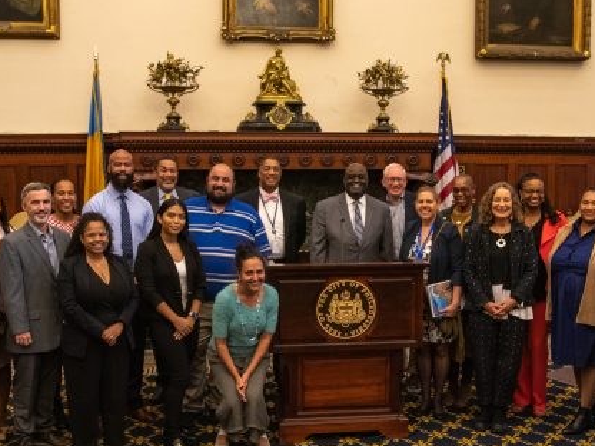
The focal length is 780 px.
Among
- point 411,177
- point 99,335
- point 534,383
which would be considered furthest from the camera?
point 411,177

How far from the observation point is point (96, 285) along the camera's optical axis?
4442 mm

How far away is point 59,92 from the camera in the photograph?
836cm

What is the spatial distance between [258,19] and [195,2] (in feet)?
2.30

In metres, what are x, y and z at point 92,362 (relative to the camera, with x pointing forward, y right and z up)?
(4.52, -1.19, -0.81)

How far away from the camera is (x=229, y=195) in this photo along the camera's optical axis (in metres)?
5.09

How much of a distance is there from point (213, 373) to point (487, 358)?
1774 millimetres

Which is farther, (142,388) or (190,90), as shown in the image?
(190,90)

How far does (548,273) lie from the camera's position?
5.16m

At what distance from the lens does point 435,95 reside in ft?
29.0

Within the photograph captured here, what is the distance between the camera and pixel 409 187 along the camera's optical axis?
8341 millimetres

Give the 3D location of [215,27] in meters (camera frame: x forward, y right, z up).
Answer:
(8.50, -0.89, 2.12)

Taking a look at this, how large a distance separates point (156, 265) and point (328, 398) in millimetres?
1363

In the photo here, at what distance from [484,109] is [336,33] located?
1896 mm

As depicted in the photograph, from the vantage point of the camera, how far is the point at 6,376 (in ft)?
16.4

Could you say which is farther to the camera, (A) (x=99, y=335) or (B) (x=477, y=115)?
(B) (x=477, y=115)

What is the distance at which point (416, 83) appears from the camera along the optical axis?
8805 millimetres

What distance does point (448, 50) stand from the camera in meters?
8.79

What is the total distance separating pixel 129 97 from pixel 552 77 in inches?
188

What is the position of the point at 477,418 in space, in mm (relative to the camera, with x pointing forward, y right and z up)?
(5150, 1197, -1302)

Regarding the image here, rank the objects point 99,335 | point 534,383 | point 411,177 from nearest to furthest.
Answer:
point 99,335 → point 534,383 → point 411,177

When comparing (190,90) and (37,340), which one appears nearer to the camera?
(37,340)

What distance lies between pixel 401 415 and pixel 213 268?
1.53 m
